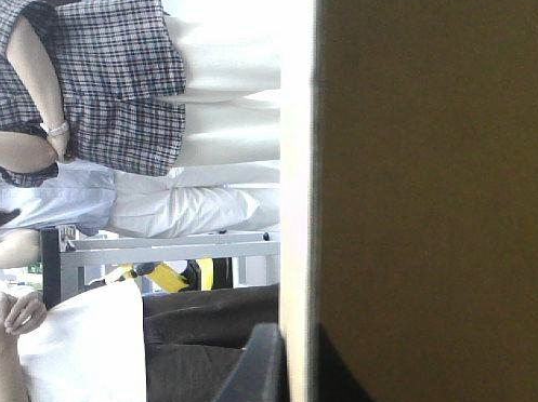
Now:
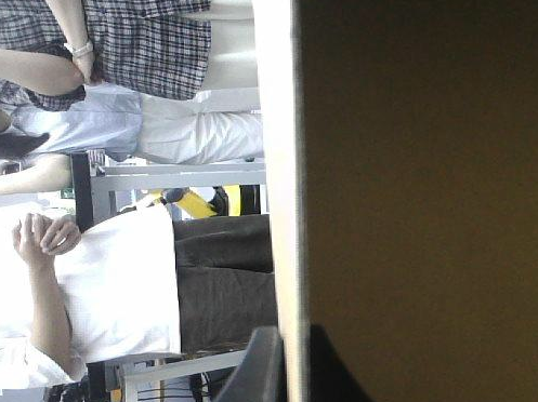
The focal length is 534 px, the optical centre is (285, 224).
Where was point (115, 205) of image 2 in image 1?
[83, 281]
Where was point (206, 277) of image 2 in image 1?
[175, 354]
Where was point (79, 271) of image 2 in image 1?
[43, 352]
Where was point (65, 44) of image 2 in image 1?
[41, 124]
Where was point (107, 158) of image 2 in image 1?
[78, 232]
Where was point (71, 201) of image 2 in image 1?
[39, 276]
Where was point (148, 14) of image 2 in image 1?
[125, 97]
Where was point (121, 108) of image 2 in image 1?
[95, 184]
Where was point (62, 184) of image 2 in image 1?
[30, 259]
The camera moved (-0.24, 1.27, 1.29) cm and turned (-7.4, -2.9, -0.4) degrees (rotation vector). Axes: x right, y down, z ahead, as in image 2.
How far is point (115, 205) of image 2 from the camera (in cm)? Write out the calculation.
In image 1: (83, 281)
Lens distortion: small
Without the rotation = (83, 281) rotated by (7.4, 2.9, 0.4) degrees = (114, 210)
Shift in y = 210 − 205 = 5 px, too small to triangulate
Depth ≈ 151.2 cm
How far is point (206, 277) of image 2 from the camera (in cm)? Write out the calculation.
In image 1: (175, 354)
Lens distortion: small
Without the rotation = (175, 354) rotated by (7.4, 2.9, 0.4) degrees = (204, 281)
Shift in y = 281 − 277 = 4 px, too small to triangulate
Depth ≈ 129.1 cm
